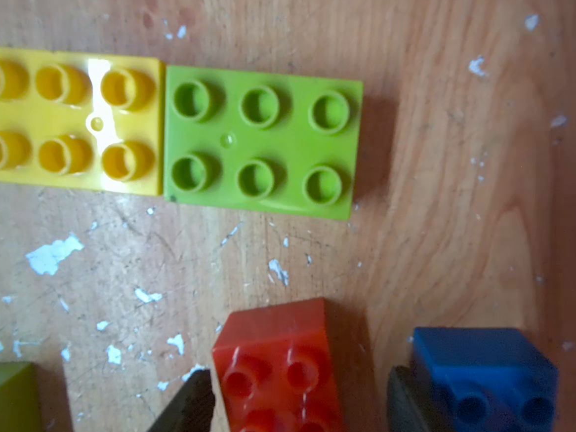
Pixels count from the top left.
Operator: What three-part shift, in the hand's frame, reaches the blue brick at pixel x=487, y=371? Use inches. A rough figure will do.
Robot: 2 in right, 0 in up and 0 in back.
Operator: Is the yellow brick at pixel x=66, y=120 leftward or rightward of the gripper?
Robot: Left.
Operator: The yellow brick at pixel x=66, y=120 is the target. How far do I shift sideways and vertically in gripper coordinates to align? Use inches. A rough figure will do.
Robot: 2 in left and 3 in up.
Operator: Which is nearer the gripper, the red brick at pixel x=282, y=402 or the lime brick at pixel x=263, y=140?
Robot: The red brick.
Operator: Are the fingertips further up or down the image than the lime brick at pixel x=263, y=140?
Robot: Down.
